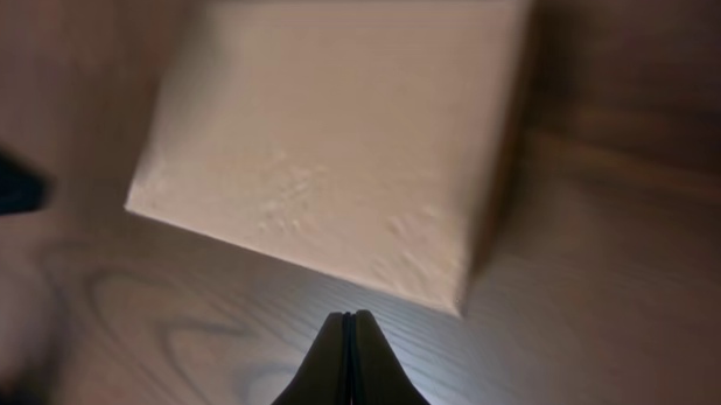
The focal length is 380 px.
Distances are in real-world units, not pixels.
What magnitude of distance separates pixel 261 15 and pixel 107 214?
29.5cm

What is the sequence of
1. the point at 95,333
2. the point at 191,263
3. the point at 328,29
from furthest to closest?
the point at 95,333, the point at 191,263, the point at 328,29

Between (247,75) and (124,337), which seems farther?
(124,337)

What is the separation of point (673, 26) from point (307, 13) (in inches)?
8.53

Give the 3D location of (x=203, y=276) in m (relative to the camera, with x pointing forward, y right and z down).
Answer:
(0.330, -0.138, 0.065)

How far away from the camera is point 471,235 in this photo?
0.157 m

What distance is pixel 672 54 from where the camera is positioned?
226 mm

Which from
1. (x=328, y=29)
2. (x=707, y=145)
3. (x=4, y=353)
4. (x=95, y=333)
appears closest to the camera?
(x=328, y=29)

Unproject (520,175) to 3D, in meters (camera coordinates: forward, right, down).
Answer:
(0.248, 0.104, -0.018)

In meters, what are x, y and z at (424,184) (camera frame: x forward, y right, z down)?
(0.164, 0.027, -0.008)

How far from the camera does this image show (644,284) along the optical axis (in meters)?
0.218

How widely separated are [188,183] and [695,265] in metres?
0.283

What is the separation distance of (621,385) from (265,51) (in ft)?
0.893

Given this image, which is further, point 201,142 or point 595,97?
point 595,97

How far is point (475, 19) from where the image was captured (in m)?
0.169

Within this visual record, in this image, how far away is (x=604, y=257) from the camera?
0.226m

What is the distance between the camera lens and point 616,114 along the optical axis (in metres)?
0.233

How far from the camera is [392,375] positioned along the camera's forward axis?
2.42 inches

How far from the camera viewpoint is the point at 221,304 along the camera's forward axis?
1.050ft

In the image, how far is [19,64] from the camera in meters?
0.473

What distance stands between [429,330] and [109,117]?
0.392m

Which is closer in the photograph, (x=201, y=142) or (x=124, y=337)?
(x=201, y=142)

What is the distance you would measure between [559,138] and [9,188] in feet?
0.947
